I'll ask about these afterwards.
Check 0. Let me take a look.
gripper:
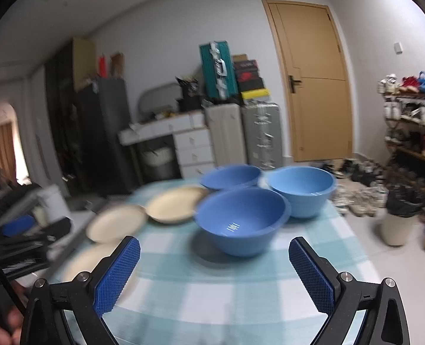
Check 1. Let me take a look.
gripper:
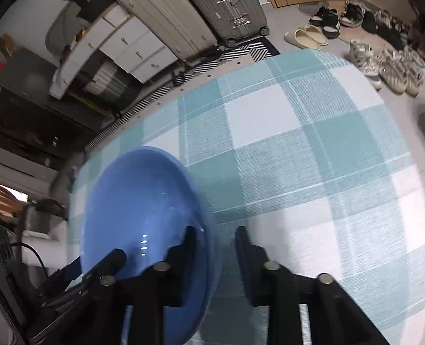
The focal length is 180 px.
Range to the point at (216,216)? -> 0.18 m
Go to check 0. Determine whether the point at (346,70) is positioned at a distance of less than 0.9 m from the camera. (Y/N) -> N
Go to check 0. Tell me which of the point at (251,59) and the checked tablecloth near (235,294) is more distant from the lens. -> the point at (251,59)
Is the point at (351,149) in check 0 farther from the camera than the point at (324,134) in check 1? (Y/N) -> Y
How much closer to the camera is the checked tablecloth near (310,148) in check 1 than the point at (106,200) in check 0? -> 1.66 m
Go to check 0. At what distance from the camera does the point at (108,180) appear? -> 1.87 m
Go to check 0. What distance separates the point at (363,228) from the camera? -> 0.78 m
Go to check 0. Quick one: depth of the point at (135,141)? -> 1.76 m
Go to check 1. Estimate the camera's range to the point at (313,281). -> 0.06 m
